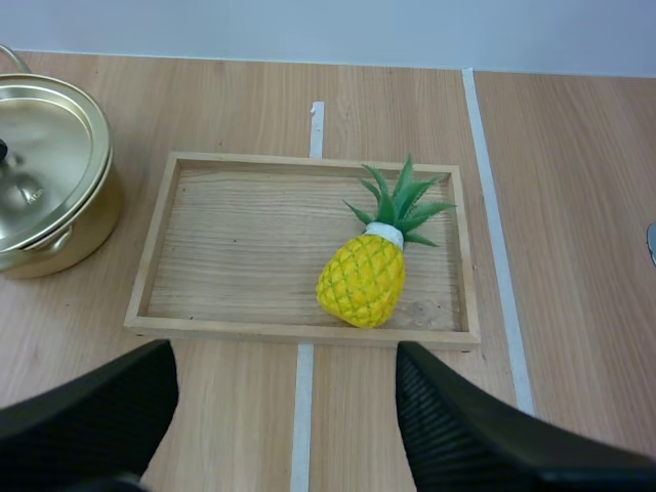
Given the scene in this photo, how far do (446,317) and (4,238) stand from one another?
12.55 inches

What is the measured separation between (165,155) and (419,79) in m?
0.279

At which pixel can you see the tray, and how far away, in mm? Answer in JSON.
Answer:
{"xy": [247, 247], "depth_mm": 337}

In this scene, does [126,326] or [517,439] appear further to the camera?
[126,326]

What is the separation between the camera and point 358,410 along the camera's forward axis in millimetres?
292

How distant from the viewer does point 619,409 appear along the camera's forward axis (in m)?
0.297

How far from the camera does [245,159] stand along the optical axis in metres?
0.356

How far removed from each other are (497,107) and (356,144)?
16.1 cm

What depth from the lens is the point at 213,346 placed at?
309mm

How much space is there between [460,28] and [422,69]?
5.6 centimetres

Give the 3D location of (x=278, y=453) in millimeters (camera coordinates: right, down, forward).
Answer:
(-37, 144, 279)

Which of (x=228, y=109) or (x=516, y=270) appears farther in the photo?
(x=228, y=109)

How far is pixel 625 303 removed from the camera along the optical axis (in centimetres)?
33.2

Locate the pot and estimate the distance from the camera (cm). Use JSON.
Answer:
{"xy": [47, 175], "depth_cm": 28.7}

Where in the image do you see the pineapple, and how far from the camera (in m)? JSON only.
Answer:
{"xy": [364, 274], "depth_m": 0.267}

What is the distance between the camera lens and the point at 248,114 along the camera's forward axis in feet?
1.344

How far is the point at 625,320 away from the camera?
1.068 feet

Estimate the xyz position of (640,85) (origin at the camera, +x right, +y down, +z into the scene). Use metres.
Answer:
(0.343, -0.182, 0.439)

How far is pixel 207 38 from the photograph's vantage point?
419 mm

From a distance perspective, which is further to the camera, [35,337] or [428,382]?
[35,337]
